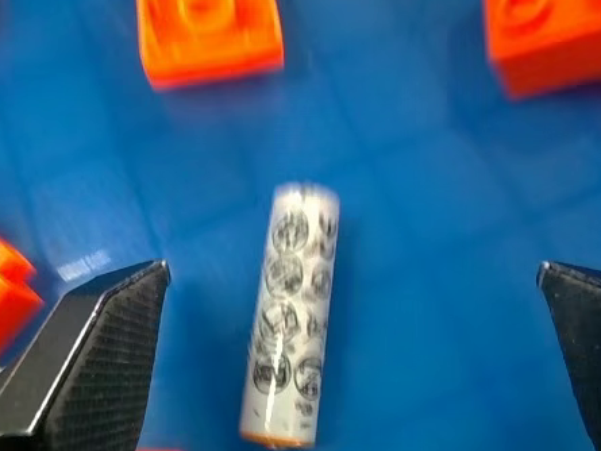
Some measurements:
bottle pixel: No bottle visible.
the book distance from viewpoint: No book in view.
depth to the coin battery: Coin battery not found.
range to the battery: 0.10 m.
